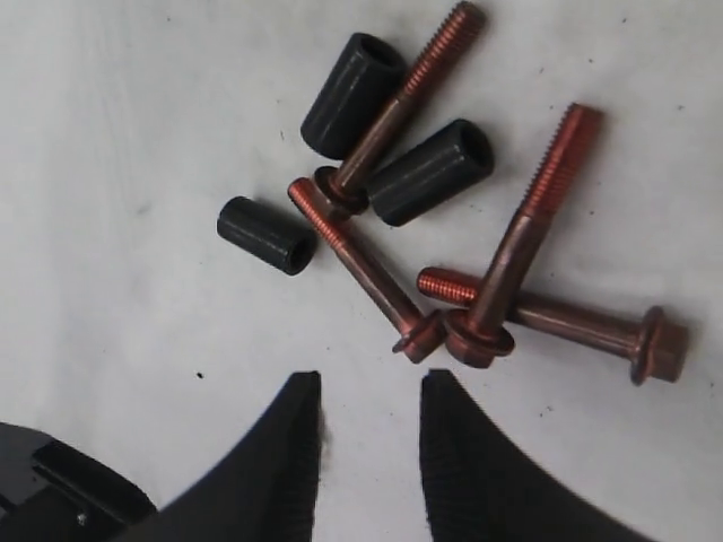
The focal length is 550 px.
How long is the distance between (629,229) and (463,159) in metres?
0.045

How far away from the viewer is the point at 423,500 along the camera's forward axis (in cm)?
21.3

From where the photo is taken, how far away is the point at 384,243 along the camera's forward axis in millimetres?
185

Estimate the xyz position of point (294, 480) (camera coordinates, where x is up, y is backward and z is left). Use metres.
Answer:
(-0.037, -0.087, 0.012)

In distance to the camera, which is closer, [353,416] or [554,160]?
[554,160]

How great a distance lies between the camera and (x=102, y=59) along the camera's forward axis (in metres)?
0.233

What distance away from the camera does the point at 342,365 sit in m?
0.213

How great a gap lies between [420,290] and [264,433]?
3.63 inches

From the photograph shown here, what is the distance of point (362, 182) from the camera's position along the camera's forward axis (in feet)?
0.564

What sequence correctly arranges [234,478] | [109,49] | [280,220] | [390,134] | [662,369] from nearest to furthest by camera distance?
[234,478]
[662,369]
[390,134]
[280,220]
[109,49]

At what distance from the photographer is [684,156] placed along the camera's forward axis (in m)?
0.128

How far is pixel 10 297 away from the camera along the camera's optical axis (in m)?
0.365

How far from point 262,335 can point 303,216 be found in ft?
0.209

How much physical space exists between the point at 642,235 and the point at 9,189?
326mm

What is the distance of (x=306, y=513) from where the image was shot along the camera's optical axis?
0.337ft

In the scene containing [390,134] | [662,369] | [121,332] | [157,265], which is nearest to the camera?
[662,369]

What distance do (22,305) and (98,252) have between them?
119 mm

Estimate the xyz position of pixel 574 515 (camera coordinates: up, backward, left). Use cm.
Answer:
(-3.4, -6.9, -2.6)

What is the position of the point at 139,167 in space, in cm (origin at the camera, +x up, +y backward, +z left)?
(3.4, -24.3, 10.1)

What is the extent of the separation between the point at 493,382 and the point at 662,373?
0.179ft

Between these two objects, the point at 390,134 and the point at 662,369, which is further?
the point at 390,134

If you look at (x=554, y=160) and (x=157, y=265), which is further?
(x=157, y=265)

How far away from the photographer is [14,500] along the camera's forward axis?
1.293 ft
